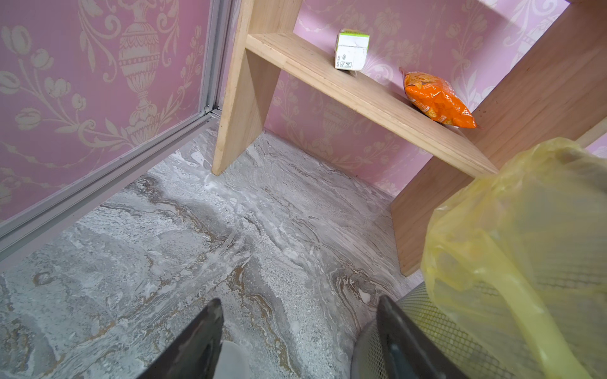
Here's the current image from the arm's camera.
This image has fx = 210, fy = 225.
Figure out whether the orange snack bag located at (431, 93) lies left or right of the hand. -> Right
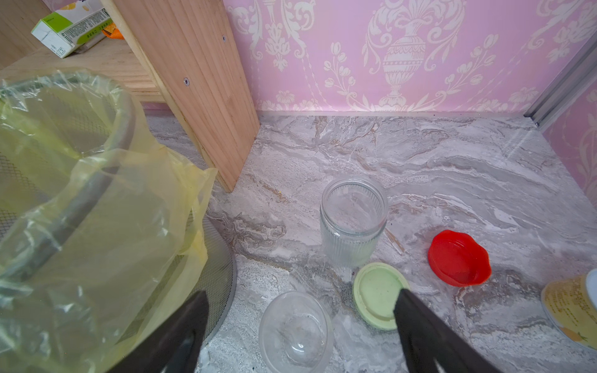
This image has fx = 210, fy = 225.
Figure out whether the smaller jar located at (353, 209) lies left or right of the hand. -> Right
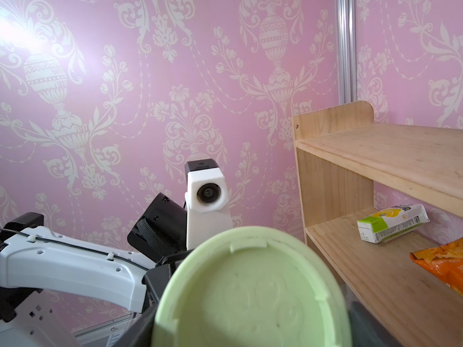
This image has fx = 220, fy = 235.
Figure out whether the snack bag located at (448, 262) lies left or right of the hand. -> Right
